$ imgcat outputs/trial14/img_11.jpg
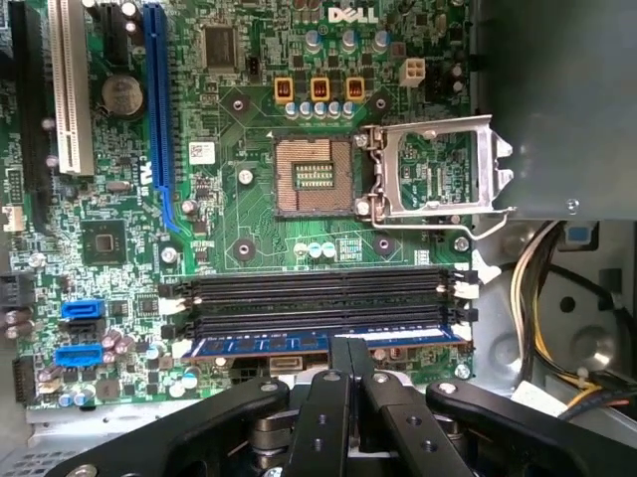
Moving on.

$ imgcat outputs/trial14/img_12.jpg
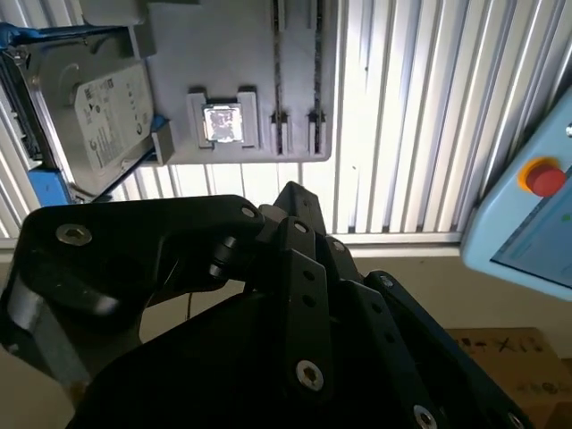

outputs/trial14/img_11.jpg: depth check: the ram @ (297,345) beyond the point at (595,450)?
yes

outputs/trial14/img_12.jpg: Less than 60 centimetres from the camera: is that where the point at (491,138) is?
yes

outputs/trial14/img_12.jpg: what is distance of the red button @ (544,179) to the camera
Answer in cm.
roughly 32.3 centimetres

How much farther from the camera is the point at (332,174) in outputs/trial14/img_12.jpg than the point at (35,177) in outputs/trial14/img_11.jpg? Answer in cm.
18.6 centimetres

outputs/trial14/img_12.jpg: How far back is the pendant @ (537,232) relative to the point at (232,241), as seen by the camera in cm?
roughly 27.2 centimetres

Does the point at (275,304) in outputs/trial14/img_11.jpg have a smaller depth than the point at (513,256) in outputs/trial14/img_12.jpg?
yes

